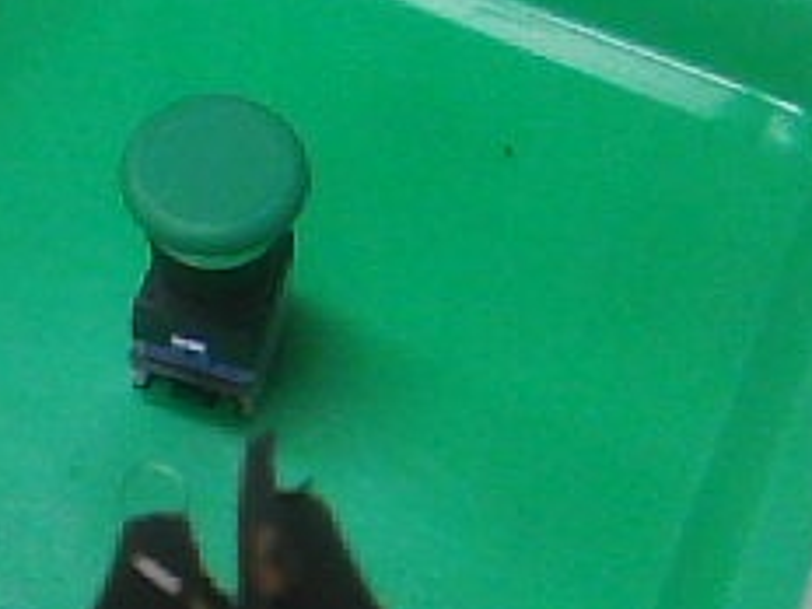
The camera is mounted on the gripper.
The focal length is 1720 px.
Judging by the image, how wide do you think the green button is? 3.6 cm
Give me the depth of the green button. 34.2 cm
